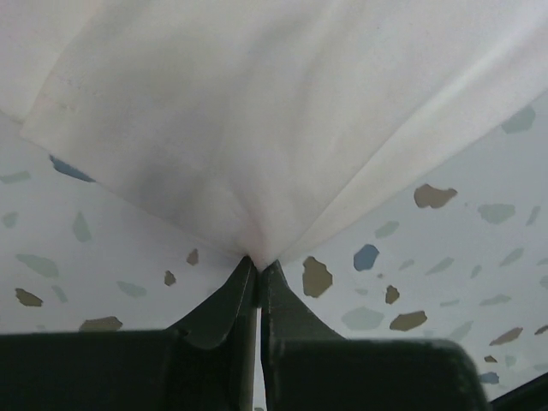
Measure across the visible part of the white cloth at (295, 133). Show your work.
Physical size ≈ 16.7 cm
Opposite edges: (23, 133), (485, 133)
Size in pixels = 485 − 23 = 462 px
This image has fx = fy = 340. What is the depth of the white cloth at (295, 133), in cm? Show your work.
Distance = focal length × physical size ÷ size in pixels = 340 × 16.7 ÷ 462 = 12.3 cm
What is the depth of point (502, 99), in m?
0.122
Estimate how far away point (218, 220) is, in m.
0.138
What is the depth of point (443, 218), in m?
0.150
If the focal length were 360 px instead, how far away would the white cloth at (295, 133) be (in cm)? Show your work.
Distance = focal length × physical size ÷ size in pixels = 360 × 16.7 ÷ 462 = 13.0 cm
